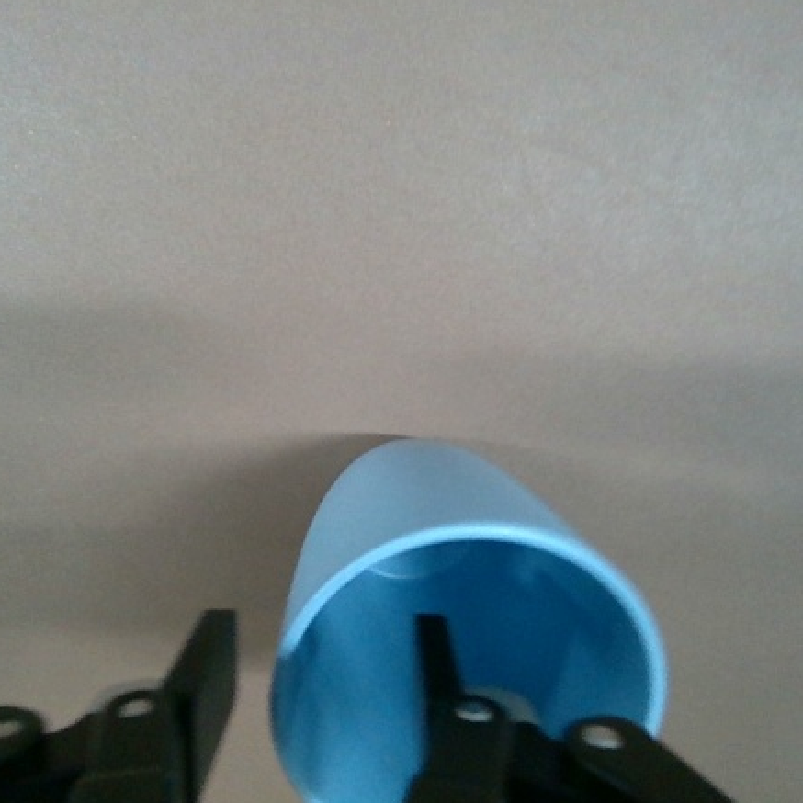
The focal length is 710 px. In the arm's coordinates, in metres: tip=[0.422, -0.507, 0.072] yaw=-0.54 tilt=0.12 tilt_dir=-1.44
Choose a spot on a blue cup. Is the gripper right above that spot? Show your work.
Blue cup: pixel (421, 530)
Going straight down, the gripper lands at: (323, 679)
Offset right in the image ≈ 0.020 m
Offset up in the image ≈ 0.042 m
Image right, in the arm's axes = (cos(yaw), sin(yaw)) = (cos(-0.54), sin(-0.54)) = (0.858, -0.514)
Image up, in the arm's axes = (-sin(yaw), cos(yaw)) = (0.514, 0.858)
Move = offset right × image right + offset up × image up = 0.020 × (0.858, -0.514) + 0.042 × (0.514, 0.858) = (0.039, 0.026) m
Target = tip + move = (0.422, -0.507) + (0.039, 0.026) = (0.461, -0.481) m
Distance to move = √(0.039² + 0.026²) = 0.047 m
Lined up (within 0.02 m)? 0.047 ≥ 0.02, so no
